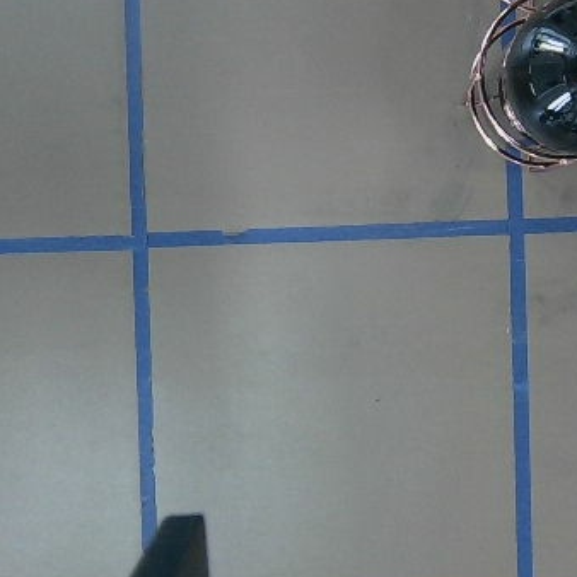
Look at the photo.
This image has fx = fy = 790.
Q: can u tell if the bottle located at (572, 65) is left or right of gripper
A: right
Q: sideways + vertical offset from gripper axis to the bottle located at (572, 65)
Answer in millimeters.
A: 66 to the right / 109 up
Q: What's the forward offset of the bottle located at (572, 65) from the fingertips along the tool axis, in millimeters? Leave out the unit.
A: 182
